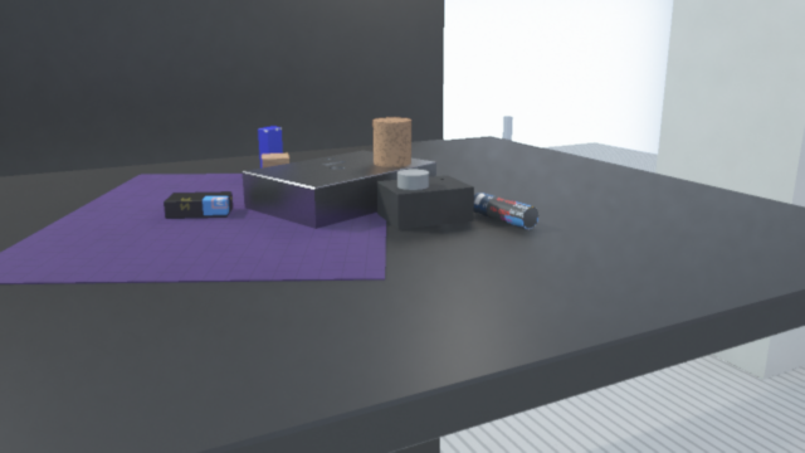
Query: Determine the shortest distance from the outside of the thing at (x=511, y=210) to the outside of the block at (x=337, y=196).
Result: around 71mm
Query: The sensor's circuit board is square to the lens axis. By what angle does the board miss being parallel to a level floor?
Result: around 74 deg
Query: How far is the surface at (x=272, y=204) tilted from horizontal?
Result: around 90 deg
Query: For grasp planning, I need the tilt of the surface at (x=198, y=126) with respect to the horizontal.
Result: around 90 deg
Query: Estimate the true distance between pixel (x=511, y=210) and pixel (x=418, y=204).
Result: around 84mm
